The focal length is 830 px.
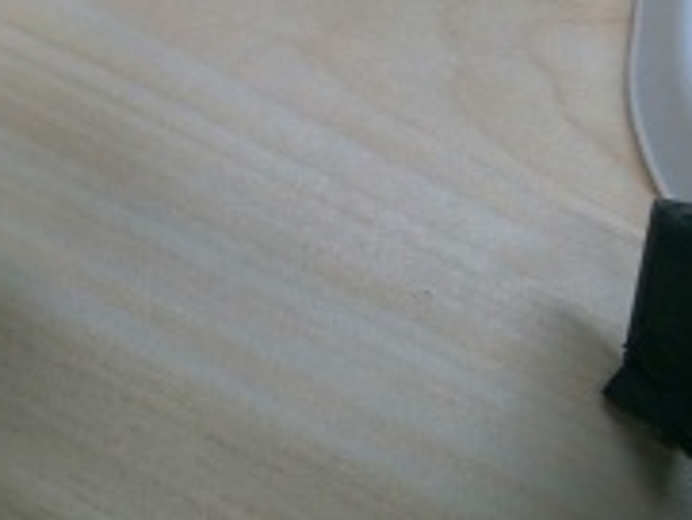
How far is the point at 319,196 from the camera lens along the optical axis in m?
0.112

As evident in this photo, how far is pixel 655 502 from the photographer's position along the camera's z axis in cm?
10.3

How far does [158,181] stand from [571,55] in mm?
64

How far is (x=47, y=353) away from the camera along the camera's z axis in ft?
0.321

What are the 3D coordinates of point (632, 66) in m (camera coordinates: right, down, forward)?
(0.041, -0.028, 0.127)

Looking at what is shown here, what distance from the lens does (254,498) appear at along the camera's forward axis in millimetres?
96

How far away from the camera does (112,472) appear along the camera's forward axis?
0.094m

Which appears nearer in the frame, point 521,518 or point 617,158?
point 521,518

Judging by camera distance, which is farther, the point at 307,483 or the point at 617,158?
the point at 617,158

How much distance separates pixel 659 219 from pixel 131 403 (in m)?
0.060

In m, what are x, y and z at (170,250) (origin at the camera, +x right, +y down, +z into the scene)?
(-0.023, -0.001, 0.106)

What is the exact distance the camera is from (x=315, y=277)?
10.7 cm

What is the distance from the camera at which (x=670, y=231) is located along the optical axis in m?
0.088

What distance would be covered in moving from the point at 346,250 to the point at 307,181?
1.1 centimetres

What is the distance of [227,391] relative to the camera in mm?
100

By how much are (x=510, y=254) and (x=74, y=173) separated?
58 mm

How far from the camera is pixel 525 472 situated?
0.102 meters

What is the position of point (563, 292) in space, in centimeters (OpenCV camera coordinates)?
(2.7, 0.4, 11.2)

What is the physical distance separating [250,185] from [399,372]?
3.1 cm

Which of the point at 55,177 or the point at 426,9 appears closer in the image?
the point at 55,177

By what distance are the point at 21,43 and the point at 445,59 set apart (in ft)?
0.206
